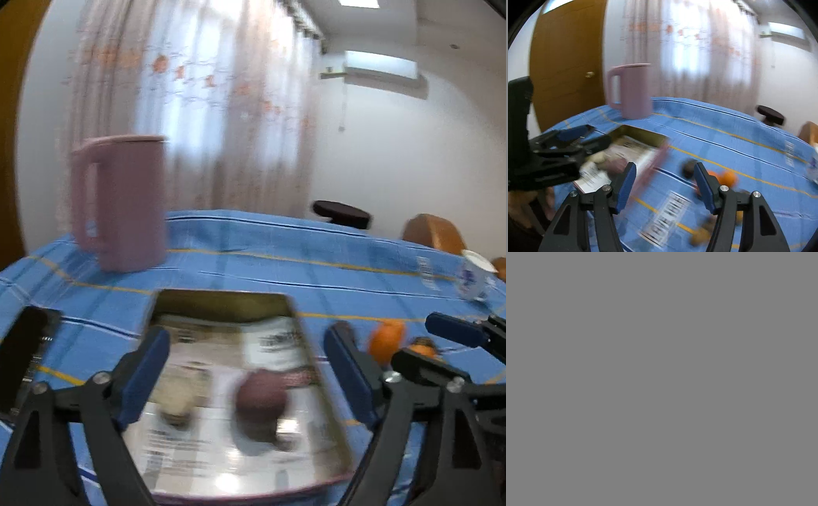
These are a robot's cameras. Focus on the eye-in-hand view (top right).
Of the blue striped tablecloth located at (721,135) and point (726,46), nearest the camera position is the blue striped tablecloth located at (721,135).
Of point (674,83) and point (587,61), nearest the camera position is point (587,61).
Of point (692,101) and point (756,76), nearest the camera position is point (692,101).
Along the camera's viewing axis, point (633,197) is 176mm out.
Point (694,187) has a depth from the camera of 196mm.
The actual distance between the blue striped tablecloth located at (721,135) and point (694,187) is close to 217mm.
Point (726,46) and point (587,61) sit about 1581mm from each other.
